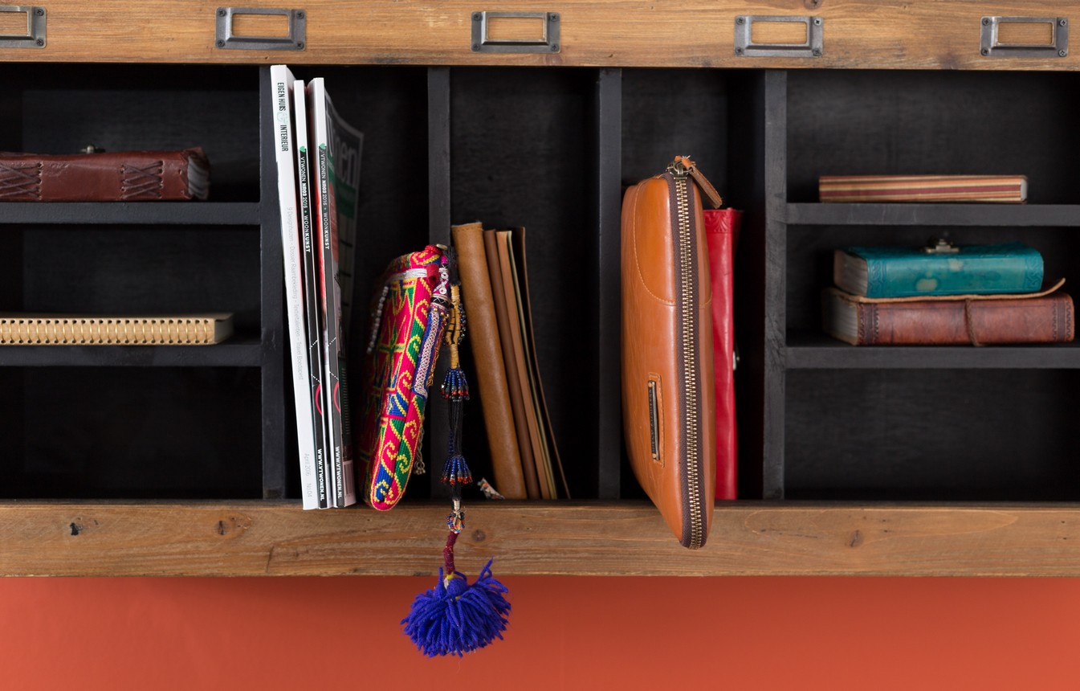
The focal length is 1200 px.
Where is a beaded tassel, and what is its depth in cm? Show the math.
Location: (454, 594)
Edge pixels: (450, 251), (457, 653)
Apparent span = √((457 − 450)² + (653 − 251)²) = 402 px
True span ≈ 25.1 cm
Distance = focal length × true span ÷ apparent span = 1200 × 25.1 ÷ 402 = 74.9 cm
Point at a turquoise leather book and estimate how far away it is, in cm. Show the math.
Location: (936, 271)
Edge pixels: (833, 272), (1040, 268)
Apparent span = √((1040 − 833)² + (272 − 268)²) = 207 px
True span ≈ 14.4 cm
Distance = focal length × true span ÷ apparent span = 1200 × 14.4 ÷ 207 = 83.5 cm
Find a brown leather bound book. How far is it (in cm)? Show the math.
Location: (489, 361)
Edge pixels: (466, 225), (513, 497)
Apparent span = √((513 − 466)² + (497 − 225)²) = 276 px
True span ≈ 18.9 cm
Distance = focal length × true span ÷ apparent span = 1200 × 18.9 ÷ 276 = 82.2 cm
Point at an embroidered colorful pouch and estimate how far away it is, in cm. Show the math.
Location: (401, 371)
Edge pixels: (379, 509), (425, 247)
Apparent span = √((425 − 379)² + (509 − 247)²) = 266 px
True span ≈ 16.7 cm
Distance = focal length × true span ÷ apparent span = 1200 × 16.7 ÷ 266 = 75.3 cm
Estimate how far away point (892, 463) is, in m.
0.945
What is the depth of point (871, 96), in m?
0.929
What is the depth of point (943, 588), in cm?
96.1
